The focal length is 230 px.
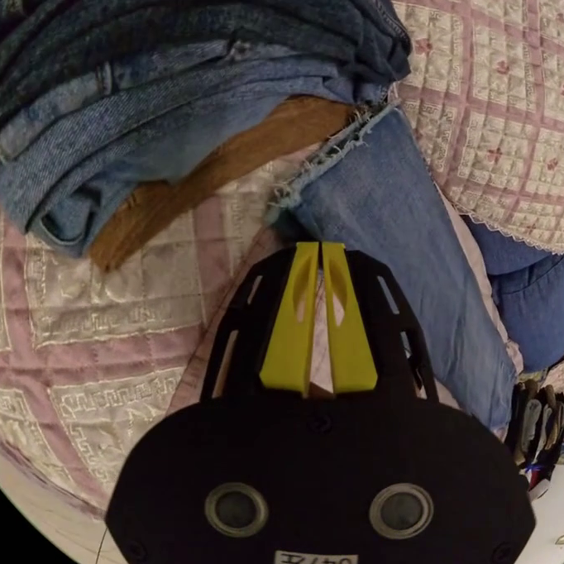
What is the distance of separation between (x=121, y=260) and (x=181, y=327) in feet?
0.265

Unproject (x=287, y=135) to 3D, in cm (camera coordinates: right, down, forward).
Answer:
(0.1, -19.3, 27.0)

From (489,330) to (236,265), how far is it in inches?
36.86

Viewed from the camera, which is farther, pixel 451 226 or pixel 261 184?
pixel 451 226

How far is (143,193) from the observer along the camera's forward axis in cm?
18.3

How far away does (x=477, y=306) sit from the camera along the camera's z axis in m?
0.572

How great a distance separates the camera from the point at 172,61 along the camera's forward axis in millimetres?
84

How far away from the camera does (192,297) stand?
21.6cm

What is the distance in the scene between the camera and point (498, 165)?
345 mm

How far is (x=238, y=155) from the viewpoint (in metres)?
0.235

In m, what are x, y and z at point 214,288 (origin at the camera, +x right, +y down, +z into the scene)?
(-0.066, 0.007, 0.226)

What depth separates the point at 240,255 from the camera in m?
0.241

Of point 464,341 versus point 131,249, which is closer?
point 131,249

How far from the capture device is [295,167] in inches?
11.28

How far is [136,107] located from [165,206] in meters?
0.110

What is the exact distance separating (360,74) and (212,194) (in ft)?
0.853

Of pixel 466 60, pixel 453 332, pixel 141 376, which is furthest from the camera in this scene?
pixel 453 332

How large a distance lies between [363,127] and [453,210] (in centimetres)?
39.9

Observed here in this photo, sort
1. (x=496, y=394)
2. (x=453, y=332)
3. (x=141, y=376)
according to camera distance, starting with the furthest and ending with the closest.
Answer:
1. (x=496, y=394)
2. (x=453, y=332)
3. (x=141, y=376)

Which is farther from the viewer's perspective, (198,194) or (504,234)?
(504,234)

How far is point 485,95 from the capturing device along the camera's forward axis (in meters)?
0.252

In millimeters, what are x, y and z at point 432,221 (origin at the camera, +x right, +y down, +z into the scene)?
(338, -130, 441)

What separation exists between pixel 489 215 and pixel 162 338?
0.761 metres
